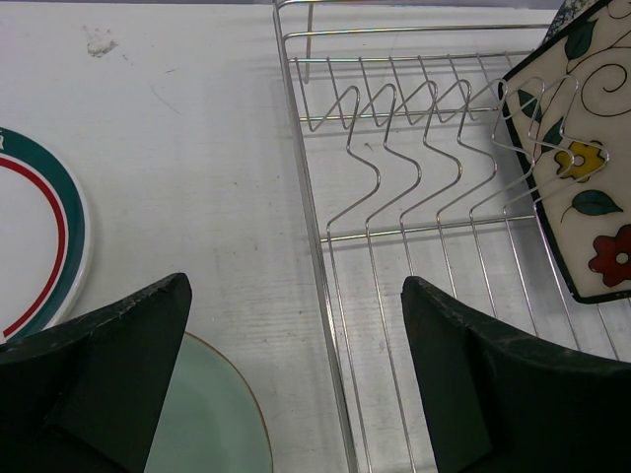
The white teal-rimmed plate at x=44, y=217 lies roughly 24.3cm from the fingertips.
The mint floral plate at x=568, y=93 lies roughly 29.8cm from the fingertips.
